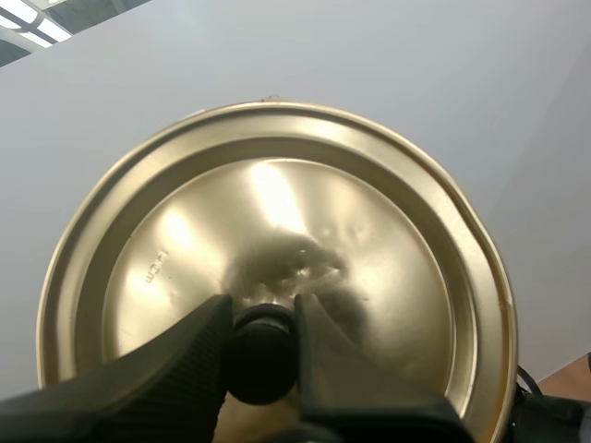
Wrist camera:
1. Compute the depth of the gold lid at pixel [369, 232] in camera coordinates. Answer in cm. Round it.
Approximately 14 centimeters.
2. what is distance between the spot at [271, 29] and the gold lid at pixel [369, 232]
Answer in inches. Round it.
Approximately 14 inches.
